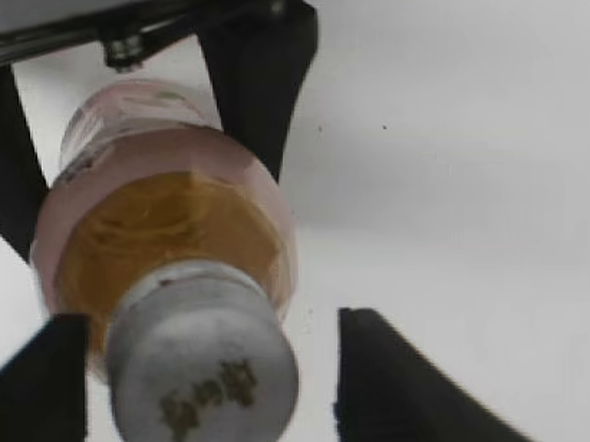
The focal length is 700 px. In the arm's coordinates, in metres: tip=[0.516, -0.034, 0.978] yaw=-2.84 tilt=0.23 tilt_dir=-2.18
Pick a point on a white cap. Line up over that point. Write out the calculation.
White cap: at (200, 379)
Going straight down, the gripper lands at: (217, 365)
Offset right in the picture ≈ -0.006 m
Offset up in the picture ≈ 0.007 m
Picture right, in the arm's axes = (cos(yaw), sin(yaw)) = (cos(-2.84), sin(-2.84)) = (-0.955, -0.297)
Picture up, in the arm's axes = (-sin(yaw), cos(yaw)) = (0.297, -0.955)
Move = offset right × picture right + offset up × picture up = -0.006 × (-0.955, -0.297) + 0.007 × (0.297, -0.955) = (0.008, -0.005) m
Goal = tip + move = (0.516, -0.034) + (0.008, -0.005) = (0.524, -0.039) m
Length of the move = √(0.008² + (-0.005)²) = 0.009 m
Lined up before the move (within 0.02 m)? 0.009 < 0.02, so yes
